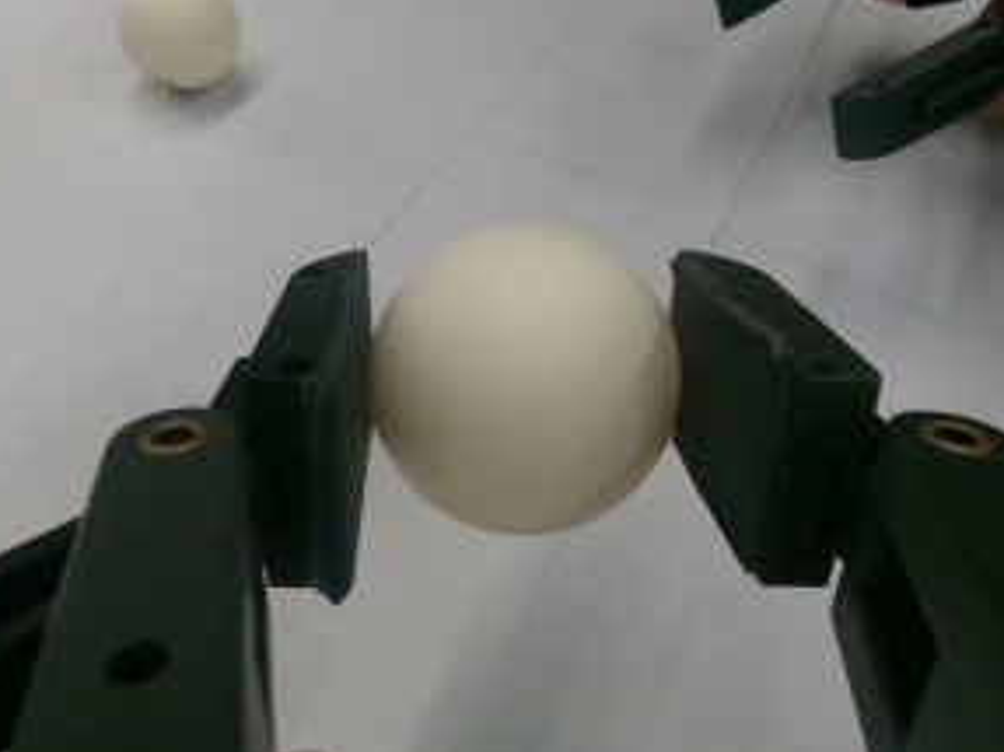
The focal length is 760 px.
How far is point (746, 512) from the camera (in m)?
0.091
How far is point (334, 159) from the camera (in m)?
0.257
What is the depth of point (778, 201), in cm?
26.1
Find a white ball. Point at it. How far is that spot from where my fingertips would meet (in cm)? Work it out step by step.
Where the fingertips would meet: at (504, 347), depth: about 10.8 cm
White ball: at (522, 379), depth: about 9.6 cm
Forward = object depth - fingertip depth = 9.6 - 10.8 = -1.2 cm
Right of the fingertips: about 0.2 cm
Down from the fingertips: about 0.4 cm
Distance = sqrt(forward^2 + right^2 + down^2) = sqrt((-1.2)^2 + 0.2^2 + 0.4^2) = 1.3 cm
